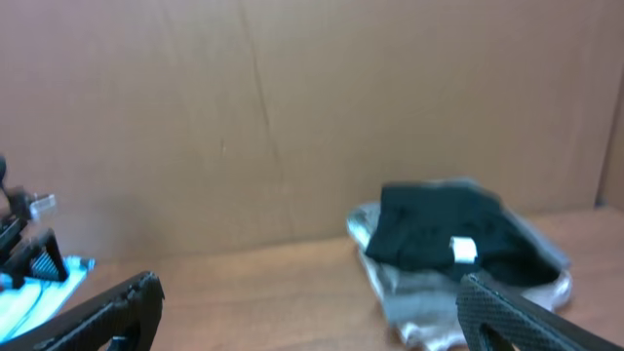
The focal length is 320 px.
Estimate the camera's range to the white tag. Answer in a sentence.
From the look of it, the white tag is 17.4 inches from the camera.
The white tag left of the gripper? Write 1 for yes and 0 for no.
0
